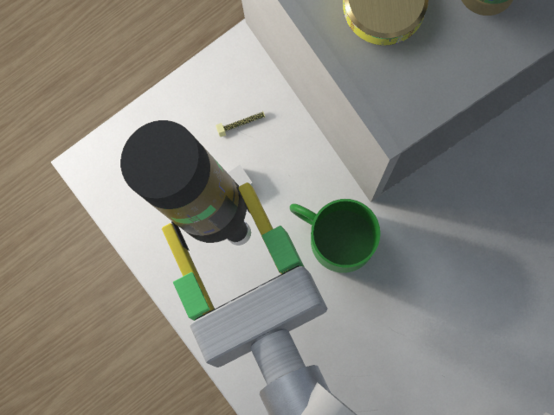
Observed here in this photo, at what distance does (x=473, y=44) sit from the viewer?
1136 mm

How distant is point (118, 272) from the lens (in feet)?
7.086

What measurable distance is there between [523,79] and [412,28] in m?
0.394

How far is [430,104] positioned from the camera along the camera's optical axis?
3.705 ft

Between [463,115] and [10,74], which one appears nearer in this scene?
[463,115]

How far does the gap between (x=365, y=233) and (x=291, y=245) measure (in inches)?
13.31

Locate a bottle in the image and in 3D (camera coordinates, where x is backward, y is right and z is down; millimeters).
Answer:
[184, 182], at (-1013, -84, -23)

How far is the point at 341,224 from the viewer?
144.6 centimetres

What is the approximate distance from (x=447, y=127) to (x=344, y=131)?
0.217 meters

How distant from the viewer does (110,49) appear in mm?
2217

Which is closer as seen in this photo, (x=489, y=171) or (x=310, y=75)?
(x=310, y=75)

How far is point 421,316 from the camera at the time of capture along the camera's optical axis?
1432mm

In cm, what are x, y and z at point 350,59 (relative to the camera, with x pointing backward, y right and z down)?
(-113.7, 7.5, -15.3)

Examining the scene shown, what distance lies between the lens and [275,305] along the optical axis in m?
1.097

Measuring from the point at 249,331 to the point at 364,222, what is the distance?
391 millimetres

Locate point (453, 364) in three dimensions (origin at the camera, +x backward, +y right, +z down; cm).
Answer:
(-142.3, 22.7, 20.2)

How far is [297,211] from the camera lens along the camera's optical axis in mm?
1375

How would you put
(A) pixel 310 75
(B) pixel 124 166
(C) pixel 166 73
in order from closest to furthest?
(B) pixel 124 166 → (A) pixel 310 75 → (C) pixel 166 73
